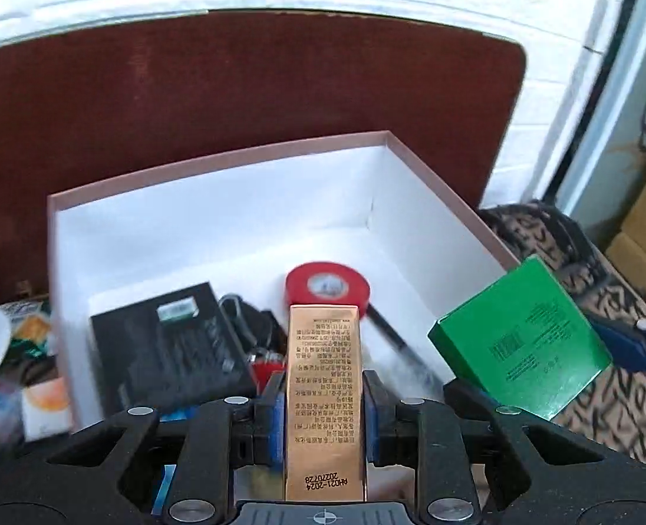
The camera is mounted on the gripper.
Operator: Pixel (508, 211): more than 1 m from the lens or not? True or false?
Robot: False.
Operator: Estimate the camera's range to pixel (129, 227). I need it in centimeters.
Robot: Estimated at 32.8 cm.
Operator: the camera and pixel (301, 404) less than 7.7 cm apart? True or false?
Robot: False.
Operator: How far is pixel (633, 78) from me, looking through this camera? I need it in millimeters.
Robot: Around 586 mm.
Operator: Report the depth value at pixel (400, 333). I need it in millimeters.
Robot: Close to 384 mm.
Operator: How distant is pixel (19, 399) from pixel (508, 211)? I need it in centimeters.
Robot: approx 58.9 cm
